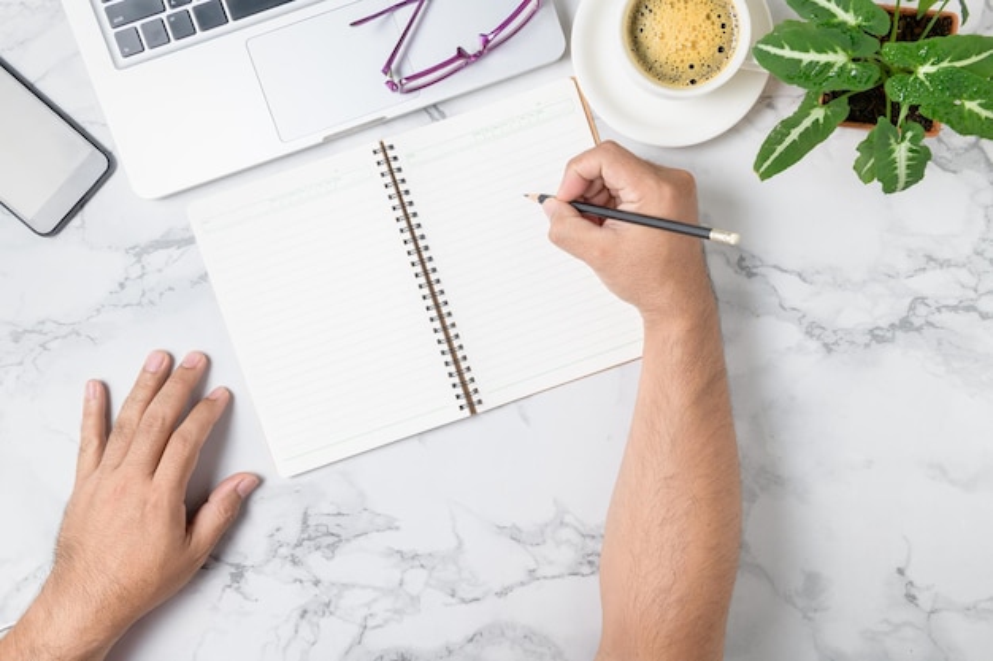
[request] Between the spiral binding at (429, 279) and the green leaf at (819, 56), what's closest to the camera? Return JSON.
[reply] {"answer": "green leaf"}
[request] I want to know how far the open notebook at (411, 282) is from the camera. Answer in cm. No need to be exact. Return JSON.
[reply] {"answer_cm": 107}
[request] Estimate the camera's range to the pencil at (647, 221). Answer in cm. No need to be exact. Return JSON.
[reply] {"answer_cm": 98}
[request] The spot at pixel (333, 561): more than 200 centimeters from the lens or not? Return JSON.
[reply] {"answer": false}
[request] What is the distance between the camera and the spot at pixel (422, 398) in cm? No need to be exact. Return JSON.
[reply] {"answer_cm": 108}
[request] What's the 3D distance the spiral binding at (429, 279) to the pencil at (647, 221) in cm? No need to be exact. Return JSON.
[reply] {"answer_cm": 19}
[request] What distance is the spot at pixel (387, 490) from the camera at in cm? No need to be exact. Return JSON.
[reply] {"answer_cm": 109}
